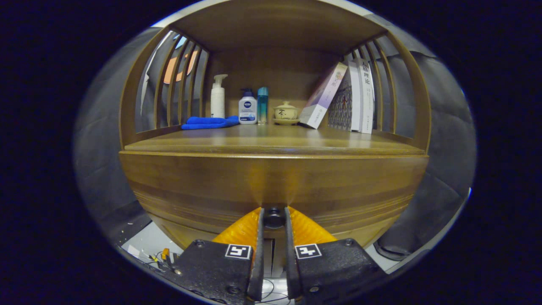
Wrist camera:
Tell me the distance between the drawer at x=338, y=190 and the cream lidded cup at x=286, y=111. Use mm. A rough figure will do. 314
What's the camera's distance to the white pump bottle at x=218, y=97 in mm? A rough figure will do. 358
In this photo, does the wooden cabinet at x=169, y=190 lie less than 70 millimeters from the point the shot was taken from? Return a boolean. false
